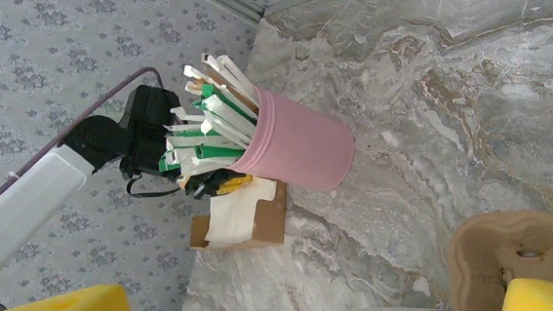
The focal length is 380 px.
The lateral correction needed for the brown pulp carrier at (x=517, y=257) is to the right.
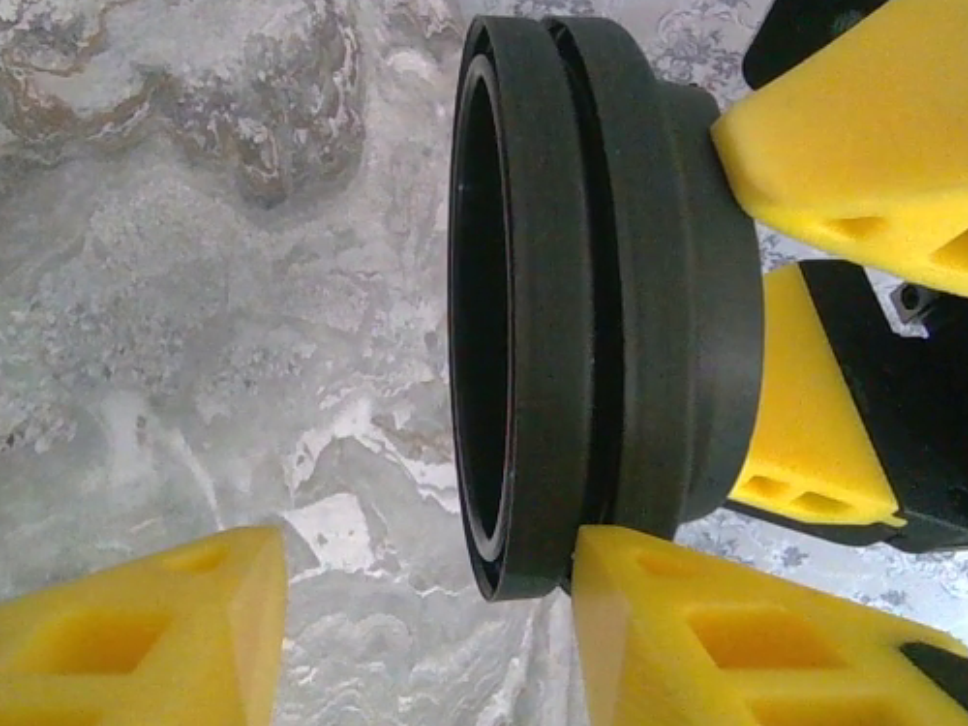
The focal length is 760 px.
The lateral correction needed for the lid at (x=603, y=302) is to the right.
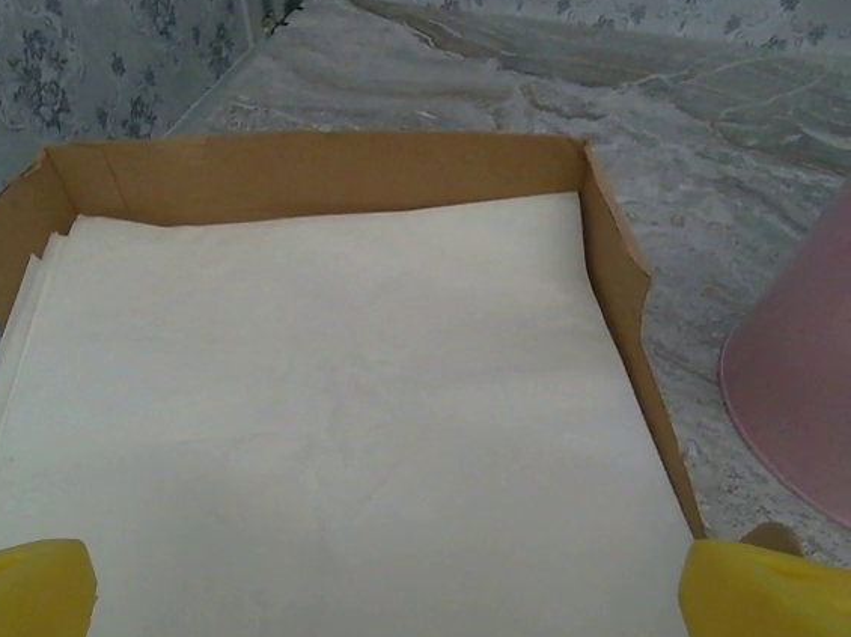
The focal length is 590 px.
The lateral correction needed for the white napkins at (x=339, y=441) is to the left.
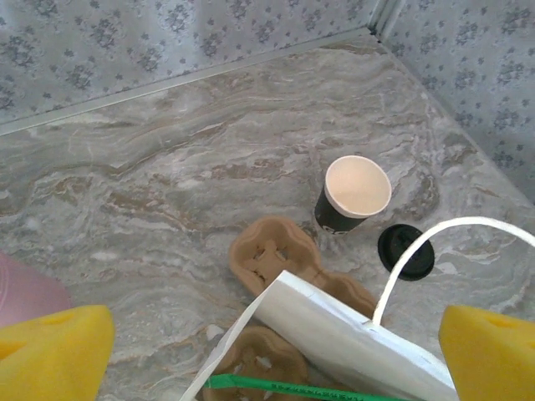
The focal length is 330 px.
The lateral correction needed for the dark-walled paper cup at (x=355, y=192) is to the right.
